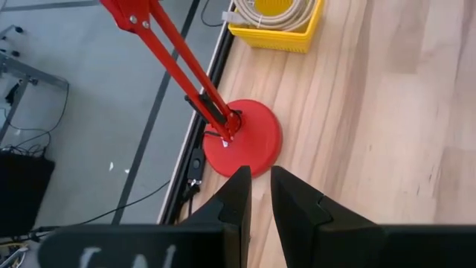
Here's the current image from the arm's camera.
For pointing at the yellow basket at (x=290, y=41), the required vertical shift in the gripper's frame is up.
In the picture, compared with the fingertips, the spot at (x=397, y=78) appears higher.
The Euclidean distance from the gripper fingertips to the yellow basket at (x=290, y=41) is 354 mm.
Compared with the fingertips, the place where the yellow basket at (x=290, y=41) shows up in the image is higher.
